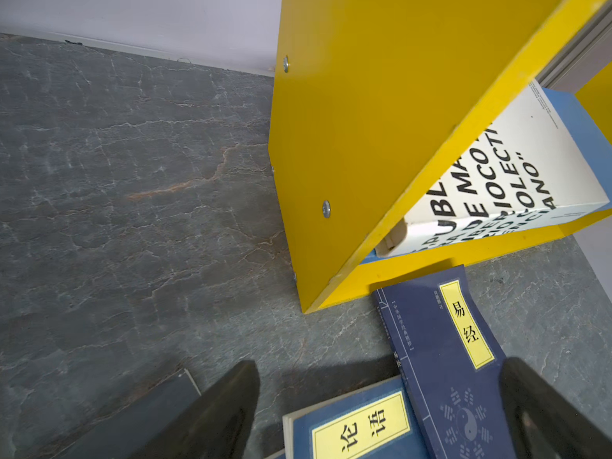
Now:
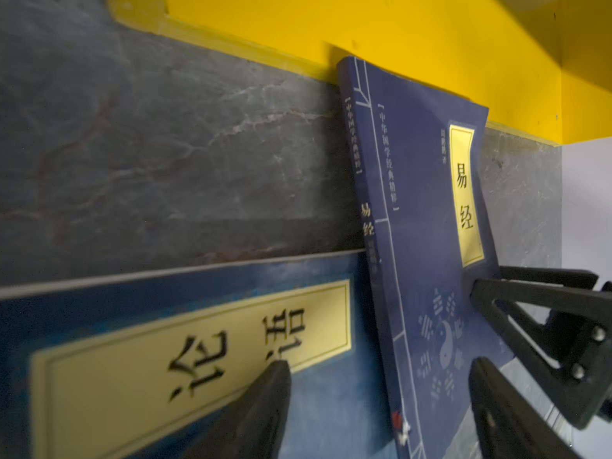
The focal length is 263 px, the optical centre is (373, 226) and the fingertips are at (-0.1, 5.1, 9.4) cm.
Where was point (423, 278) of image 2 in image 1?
[440, 382]
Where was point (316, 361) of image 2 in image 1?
[394, 437]
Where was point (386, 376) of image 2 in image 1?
[427, 445]
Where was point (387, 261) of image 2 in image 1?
[412, 378]
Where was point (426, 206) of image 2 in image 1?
[433, 338]
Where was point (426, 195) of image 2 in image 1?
[431, 332]
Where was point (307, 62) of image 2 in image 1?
[361, 295]
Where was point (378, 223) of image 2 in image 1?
[402, 359]
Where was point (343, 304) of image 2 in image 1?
[401, 405]
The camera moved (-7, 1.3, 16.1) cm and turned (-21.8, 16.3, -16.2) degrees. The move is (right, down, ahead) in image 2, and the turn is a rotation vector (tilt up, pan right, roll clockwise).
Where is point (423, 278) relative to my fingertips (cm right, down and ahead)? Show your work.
Same point in image 1: (440, 382)
Lens distortion: small
With the camera's turn undone = (440, 382) rotated by (21.8, -16.3, 16.2) degrees = (334, 267)
Parallax in x = 334 − 423 = -89 px
Pixels from centre = 334 − 373 = -39 px
Depth = (focal length × move right − pixels from centre × move ahead) / parallax = (263 × (-7) − (-39) × 16.1) / (-89) = (-1841 − (-627.9)) / (-89) = -1213.1 / (-89) = 13.6 cm
Right of the camera ≈ 2.6 cm
Down from the camera ≈ 2.5 cm
Offset = (right, down, depth) − fingertips = (2.6, 2.5, 13.6) − (-0.1, 5.1, 9.4) = (2.7, -2.6, 4.2) cm
Would closing now pinch that exact spot? no
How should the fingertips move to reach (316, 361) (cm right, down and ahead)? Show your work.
Same point in image 1: (394, 437)
Lens distortion: small, but non-square pixels can throw off triangulation
Depth ≈ 10.4 cm
Right of the camera ≈ -2.3 cm
Down from the camera ≈ 5.0 cm
Offset = (right, down, depth) − fingertips = (-2.3, 5.0, 10.4) − (-0.1, 5.1, 9.4) = (-2.2, -0.1, 1.0) cm
Would closing now pinch that exact spot? maybe
